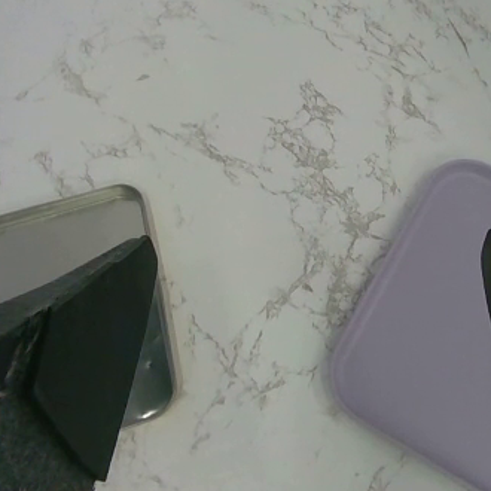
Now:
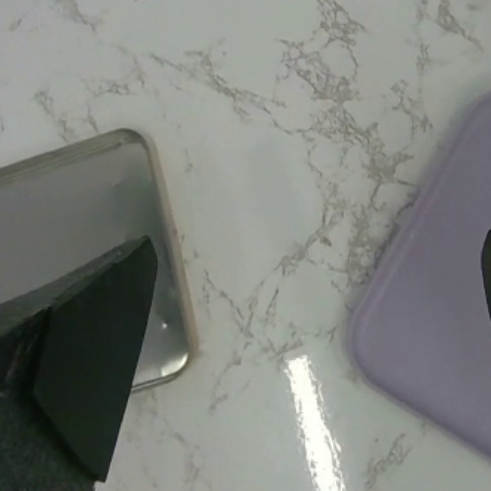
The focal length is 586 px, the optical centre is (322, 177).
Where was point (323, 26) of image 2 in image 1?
[305, 107]
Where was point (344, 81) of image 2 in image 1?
[323, 152]
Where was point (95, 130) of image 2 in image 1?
[92, 186]
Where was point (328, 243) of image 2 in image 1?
[309, 289]
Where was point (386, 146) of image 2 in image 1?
[360, 206]
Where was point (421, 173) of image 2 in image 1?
[392, 229]
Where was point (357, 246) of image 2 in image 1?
[336, 292]
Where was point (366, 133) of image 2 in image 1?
[343, 195]
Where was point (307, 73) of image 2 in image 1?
[291, 145]
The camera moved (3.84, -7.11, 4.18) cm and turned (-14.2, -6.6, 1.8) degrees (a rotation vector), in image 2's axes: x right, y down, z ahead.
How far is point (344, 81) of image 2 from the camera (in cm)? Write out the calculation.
Match in image 1: (323, 152)
Lens distortion: small
Corrected for the turn = (323, 152) rotated by (14.2, 6.6, -1.8) degrees = (389, 0)
Disparity in y = 0 - 81 = -81 px
Pixels from centre = 0 - 177 = -177 px
Depth = (focal length · move down - pixels from centre · move ahead) / disparity = (586 · (-7.11) - (-177) · 4.18) / (-81) = (-4166.46 - (-739.86)) / (-81) = -3426.6 / (-81) = 42.3 cm
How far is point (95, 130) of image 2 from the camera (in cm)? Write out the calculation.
Match in image 1: (92, 186)
Lens distortion: small
Corrected for the turn = (92, 186) rotated by (14.2, 6.6, -1.8) degrees = (160, 47)
Disparity in y = 47 - 130 = -83 px
Pixels from centre = 47 - 177 = -130 px
Depth = (focal length · move down - pixels from centre · move ahead) / disparity = (586 · (-7.11) - (-130) · 4.18) / (-83) = (-4166.46 - (-543.4)) / (-83) = -3623.06 / (-83) = 43.7 cm
